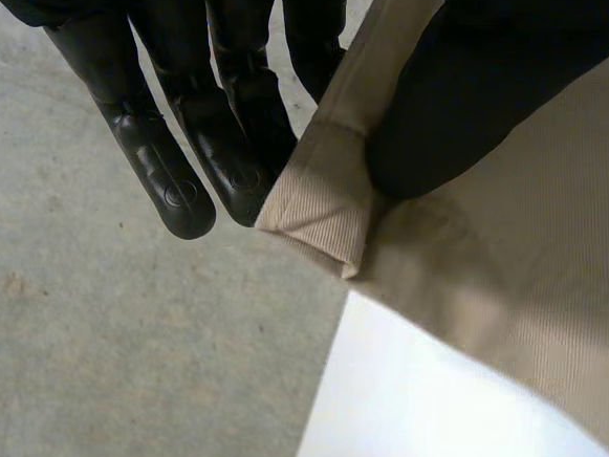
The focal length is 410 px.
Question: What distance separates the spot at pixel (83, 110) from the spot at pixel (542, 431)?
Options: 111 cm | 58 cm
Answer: 58 cm

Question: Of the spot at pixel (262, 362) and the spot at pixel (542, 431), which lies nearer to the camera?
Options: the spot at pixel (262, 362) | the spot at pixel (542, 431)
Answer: the spot at pixel (542, 431)

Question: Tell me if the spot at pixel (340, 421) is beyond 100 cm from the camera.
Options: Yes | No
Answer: No

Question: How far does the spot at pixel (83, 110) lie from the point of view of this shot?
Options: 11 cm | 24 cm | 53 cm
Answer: 53 cm

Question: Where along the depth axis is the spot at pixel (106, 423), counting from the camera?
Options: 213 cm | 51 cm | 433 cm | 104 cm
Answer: 51 cm

